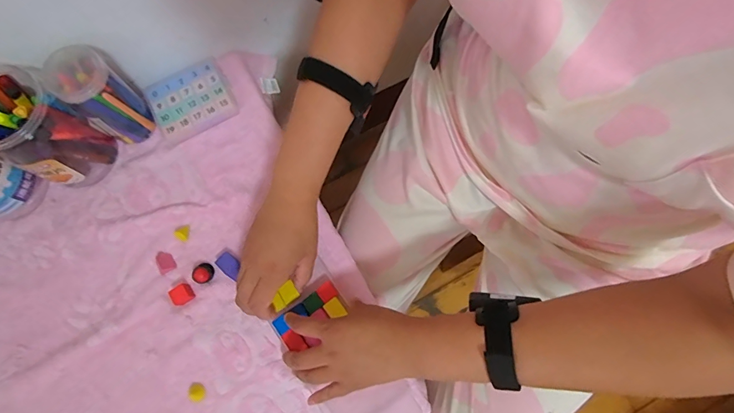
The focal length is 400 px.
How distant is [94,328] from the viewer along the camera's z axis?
1.693ft

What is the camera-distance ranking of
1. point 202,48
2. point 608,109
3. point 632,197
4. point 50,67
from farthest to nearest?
point 202,48, point 50,67, point 632,197, point 608,109

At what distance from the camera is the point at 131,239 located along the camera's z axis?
1.795ft

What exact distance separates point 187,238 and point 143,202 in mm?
85

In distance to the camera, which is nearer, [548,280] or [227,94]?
[548,280]

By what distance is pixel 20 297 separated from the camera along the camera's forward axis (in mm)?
534

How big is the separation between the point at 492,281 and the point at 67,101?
55.7 centimetres

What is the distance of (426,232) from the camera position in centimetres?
53.4

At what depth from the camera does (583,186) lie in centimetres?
35.9

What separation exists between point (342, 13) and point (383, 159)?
199mm

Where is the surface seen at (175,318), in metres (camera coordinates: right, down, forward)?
(-0.244, 0.142, 0.513)

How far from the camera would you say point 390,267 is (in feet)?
1.79

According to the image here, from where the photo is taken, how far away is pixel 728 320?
26.0 cm

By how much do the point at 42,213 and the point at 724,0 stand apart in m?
0.73

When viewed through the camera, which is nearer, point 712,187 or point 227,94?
point 712,187

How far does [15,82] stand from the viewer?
49.1 cm

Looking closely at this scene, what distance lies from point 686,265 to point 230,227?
1.770 feet

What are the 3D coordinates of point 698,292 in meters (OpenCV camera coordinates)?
(0.231, 0.060, 0.281)

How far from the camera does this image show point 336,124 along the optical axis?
422mm

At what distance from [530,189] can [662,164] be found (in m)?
0.17

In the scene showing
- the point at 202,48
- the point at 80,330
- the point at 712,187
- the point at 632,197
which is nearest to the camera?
the point at 712,187

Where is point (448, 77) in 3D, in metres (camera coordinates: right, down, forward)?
(0.095, -0.150, 0.469)

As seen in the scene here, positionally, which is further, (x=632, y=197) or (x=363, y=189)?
(x=363, y=189)
